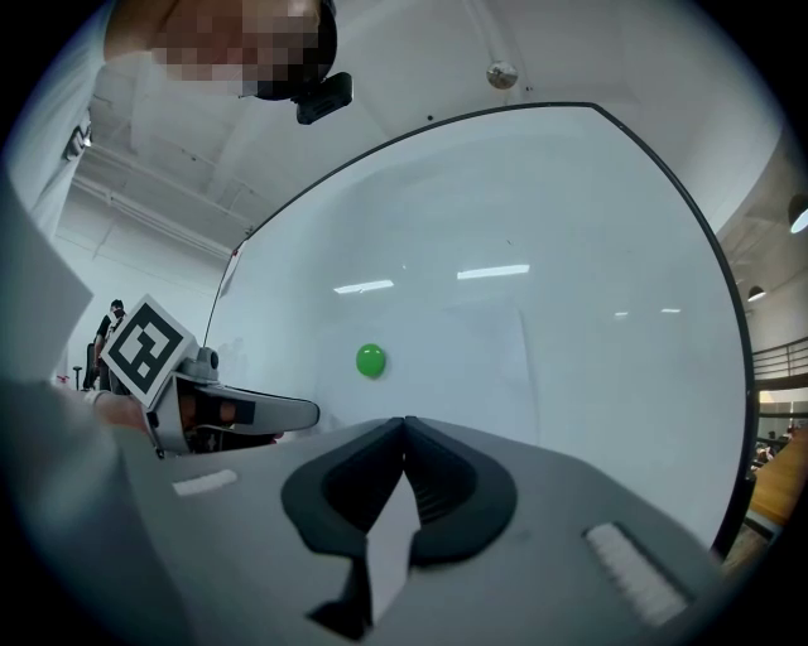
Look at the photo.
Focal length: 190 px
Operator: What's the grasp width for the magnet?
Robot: 2.9 cm
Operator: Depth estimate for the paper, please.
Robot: 13.9 cm
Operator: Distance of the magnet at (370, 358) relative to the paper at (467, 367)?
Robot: 8.4 cm
